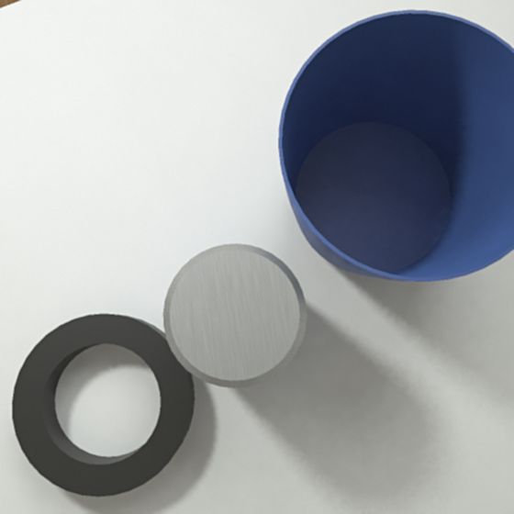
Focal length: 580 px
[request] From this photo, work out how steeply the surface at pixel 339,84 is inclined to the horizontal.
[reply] 83°
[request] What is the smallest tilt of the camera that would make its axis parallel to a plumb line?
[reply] 7°
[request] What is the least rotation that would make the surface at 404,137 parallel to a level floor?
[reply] 0°
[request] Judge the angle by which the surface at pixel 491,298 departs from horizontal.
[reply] 0°
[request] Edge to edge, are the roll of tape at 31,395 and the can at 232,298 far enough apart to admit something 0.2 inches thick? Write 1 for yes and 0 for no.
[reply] 1
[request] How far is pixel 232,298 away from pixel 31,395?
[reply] 6.6 inches
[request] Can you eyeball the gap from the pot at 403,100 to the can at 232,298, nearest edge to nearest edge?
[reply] 0.8 inches
